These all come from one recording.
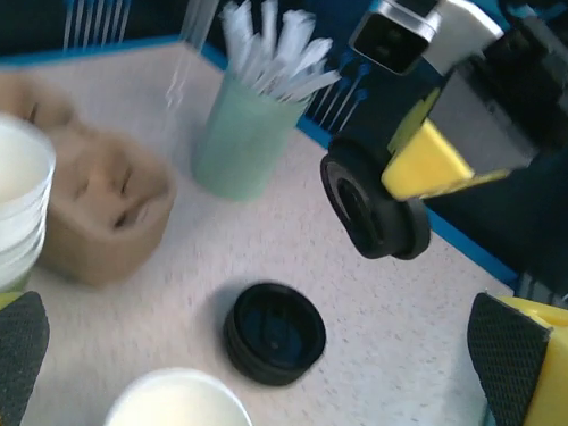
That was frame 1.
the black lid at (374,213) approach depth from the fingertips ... 134 millimeters
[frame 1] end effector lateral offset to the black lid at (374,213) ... right 63 millimeters
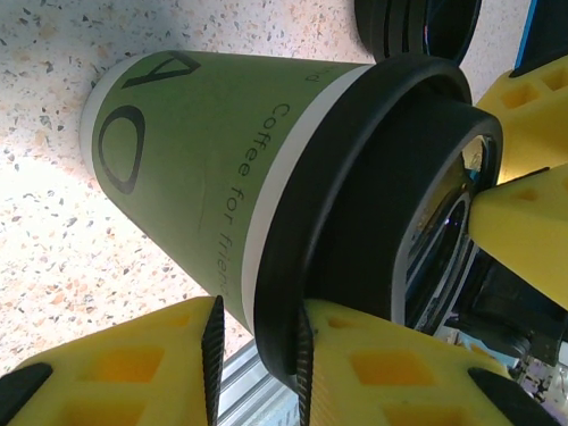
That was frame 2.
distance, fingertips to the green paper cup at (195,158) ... 38 millimeters
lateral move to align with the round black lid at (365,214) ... right 20 millimeters
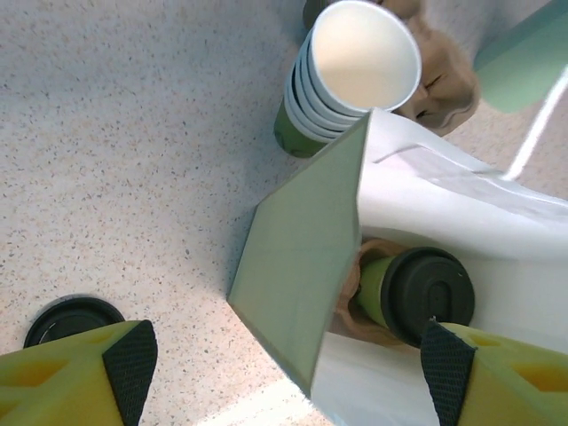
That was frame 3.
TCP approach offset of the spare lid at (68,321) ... 165 millimeters
